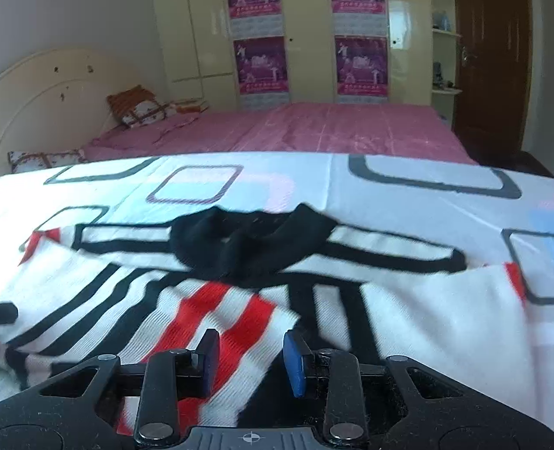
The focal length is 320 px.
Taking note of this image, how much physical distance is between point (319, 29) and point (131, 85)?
1.417 metres

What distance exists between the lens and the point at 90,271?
0.265m

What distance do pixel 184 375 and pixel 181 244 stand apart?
229mm

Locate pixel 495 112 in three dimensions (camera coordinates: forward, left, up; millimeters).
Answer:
(2534, -2160, 1163)

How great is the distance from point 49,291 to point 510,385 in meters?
0.377

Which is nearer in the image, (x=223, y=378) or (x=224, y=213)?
(x=223, y=378)

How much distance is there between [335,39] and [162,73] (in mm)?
1406

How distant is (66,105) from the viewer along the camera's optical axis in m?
1.389

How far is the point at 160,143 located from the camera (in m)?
1.570

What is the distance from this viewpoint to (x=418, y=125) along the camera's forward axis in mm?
1419

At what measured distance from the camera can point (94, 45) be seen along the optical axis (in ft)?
5.189

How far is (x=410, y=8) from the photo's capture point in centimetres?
187.5

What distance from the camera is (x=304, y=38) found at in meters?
2.165

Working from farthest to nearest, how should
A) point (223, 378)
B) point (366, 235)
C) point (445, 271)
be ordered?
point (366, 235), point (445, 271), point (223, 378)

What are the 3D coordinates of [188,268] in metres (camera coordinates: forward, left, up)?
(0.271, 0.076, -0.037)

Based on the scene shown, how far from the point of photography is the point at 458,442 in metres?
0.045

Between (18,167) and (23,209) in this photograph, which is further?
(18,167)

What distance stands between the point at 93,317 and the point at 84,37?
6.738ft

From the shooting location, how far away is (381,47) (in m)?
2.105

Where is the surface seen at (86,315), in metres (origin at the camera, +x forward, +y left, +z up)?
(0.210, 0.145, -0.066)

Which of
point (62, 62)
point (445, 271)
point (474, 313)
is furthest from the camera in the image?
point (62, 62)

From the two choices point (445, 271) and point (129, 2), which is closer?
point (445, 271)

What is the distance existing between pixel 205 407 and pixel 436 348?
0.147 meters
